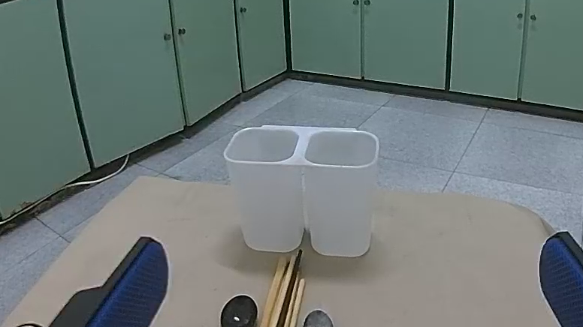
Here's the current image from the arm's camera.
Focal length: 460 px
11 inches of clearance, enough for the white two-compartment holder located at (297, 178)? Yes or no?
yes

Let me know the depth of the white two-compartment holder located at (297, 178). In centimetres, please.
44.2

